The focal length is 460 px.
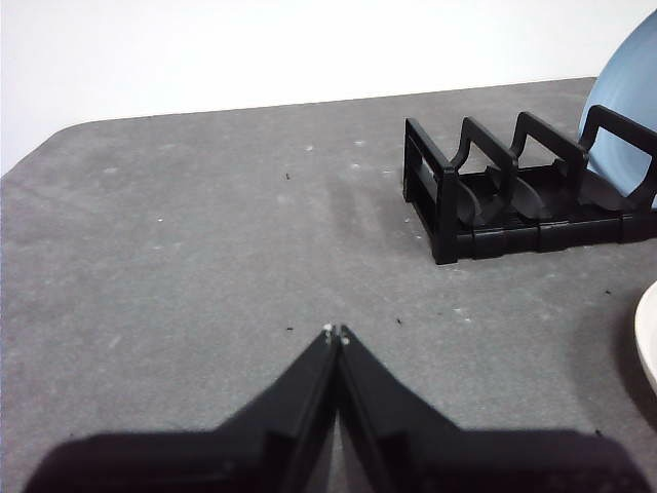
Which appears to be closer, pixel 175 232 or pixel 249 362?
pixel 249 362

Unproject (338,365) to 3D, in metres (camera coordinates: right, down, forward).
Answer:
(0.000, 0.027, 0.107)

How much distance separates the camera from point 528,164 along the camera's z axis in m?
0.502

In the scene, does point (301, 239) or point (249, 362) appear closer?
point (249, 362)

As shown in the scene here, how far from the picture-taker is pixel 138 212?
454mm

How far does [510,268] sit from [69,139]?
61.3 cm

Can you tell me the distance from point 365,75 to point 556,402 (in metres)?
0.606

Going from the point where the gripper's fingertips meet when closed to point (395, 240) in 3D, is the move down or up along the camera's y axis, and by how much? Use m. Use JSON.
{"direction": "up", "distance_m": 0.035}

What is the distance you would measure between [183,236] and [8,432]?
198mm

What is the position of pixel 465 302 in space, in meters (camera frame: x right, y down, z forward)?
(0.088, 0.038, 0.318)

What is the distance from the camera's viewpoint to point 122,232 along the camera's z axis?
423mm

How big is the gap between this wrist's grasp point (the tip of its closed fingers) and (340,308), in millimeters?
197

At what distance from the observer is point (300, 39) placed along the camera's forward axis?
699 mm

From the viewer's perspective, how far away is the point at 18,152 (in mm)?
717

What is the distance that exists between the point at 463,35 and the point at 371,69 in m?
0.148

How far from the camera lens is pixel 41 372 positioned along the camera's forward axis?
28.5 centimetres

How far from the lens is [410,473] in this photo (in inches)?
2.03

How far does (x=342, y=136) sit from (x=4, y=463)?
482 mm

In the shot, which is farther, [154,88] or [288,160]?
[154,88]

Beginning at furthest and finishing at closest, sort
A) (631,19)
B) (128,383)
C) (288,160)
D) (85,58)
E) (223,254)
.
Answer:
(631,19)
(85,58)
(288,160)
(223,254)
(128,383)

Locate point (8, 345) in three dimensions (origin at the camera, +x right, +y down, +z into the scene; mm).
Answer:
(-215, 64, 306)

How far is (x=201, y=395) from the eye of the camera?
0.863 ft

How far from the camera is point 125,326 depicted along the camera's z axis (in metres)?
0.316

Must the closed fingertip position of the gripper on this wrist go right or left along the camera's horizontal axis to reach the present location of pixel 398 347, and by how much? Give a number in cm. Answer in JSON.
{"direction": "right", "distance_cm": 3.7}

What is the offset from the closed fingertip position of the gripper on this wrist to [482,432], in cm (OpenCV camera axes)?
(1.7, -0.7, -6.6)

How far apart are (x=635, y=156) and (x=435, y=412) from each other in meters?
0.436

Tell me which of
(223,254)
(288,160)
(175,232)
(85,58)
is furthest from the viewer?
(85,58)
